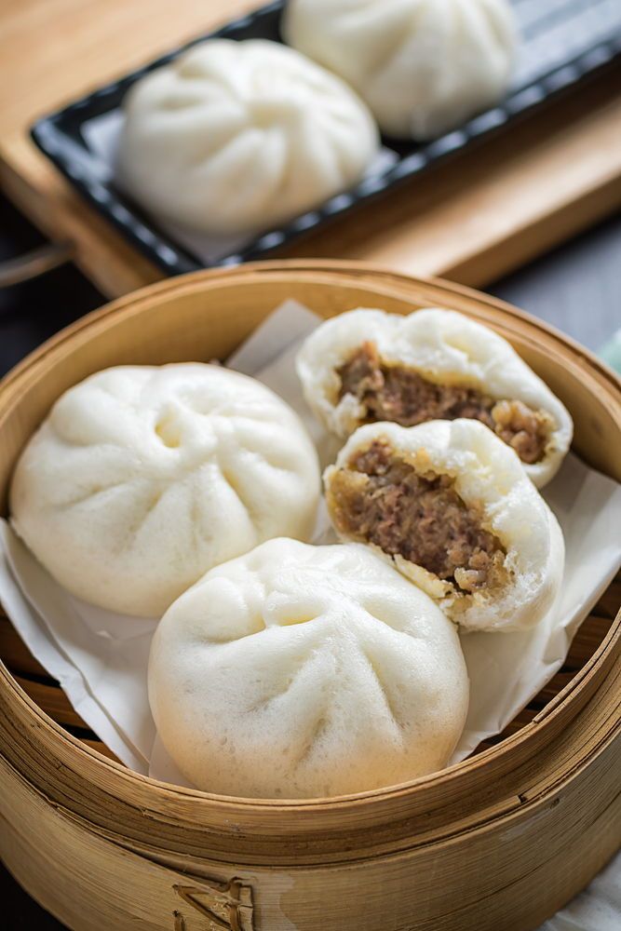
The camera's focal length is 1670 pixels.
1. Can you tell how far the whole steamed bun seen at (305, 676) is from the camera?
47.5 centimeters or so.
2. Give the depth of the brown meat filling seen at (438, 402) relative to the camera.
That's 55.3 centimeters.
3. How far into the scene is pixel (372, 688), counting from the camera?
Its depth is about 47.6 centimeters.
